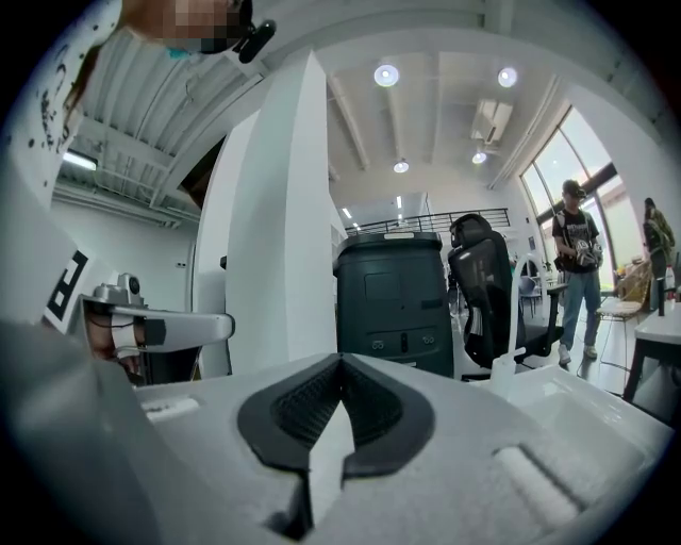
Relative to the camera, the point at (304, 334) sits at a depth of 0.335 m.
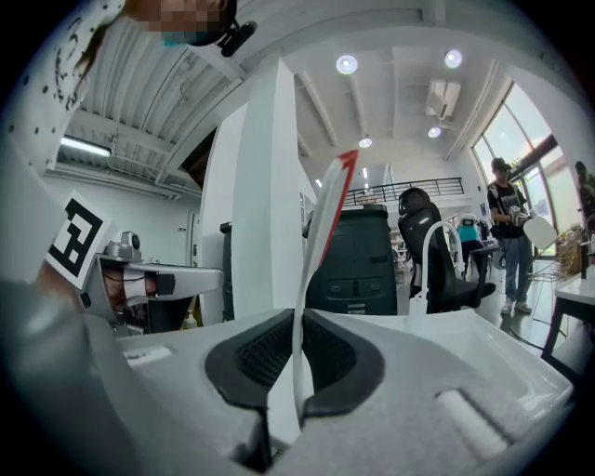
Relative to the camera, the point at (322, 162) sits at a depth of 6.166 m.
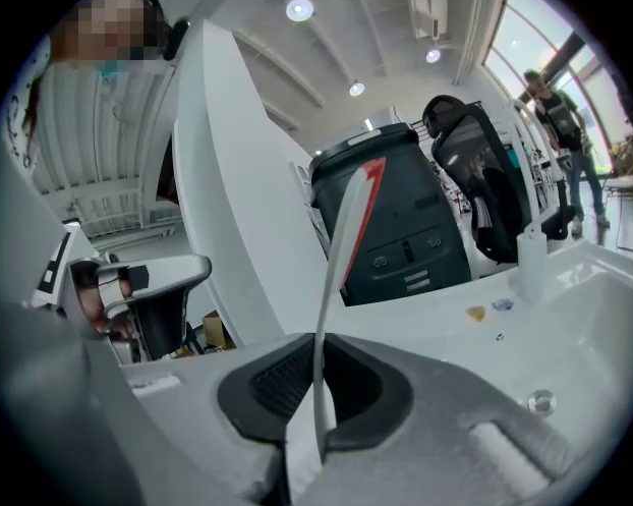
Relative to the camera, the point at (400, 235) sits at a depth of 0.529 m.
